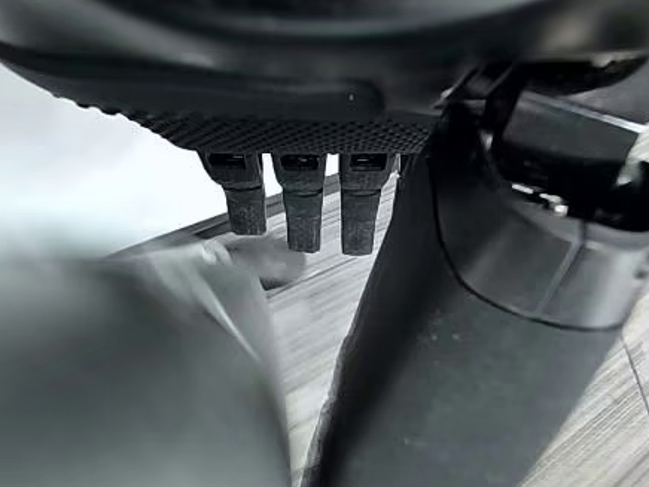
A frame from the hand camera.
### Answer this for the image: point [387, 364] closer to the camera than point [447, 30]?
no

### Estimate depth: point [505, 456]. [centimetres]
6.5 cm

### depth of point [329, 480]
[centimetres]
8.3 cm

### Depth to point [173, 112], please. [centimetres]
6.4 cm

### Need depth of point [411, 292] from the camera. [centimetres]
6.1 cm

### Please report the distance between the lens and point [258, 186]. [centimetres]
13.8 cm

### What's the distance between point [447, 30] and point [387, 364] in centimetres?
4.5 cm

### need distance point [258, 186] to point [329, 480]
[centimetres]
8.4 cm

